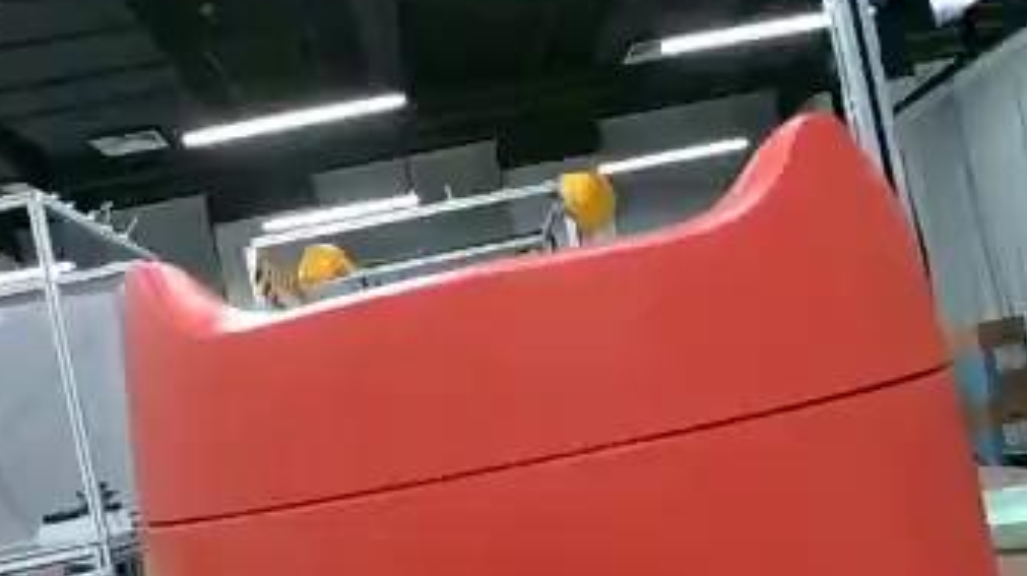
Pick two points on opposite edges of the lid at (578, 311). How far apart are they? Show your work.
True span ~ 14.4 cm
Edge pixels: (131, 413), (913, 236)
Apparent span = sqrt((913 - 131)**2 + (413 - 236)**2) = 802 px
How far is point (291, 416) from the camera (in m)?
0.18
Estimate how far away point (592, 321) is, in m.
0.17
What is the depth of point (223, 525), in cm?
19.4
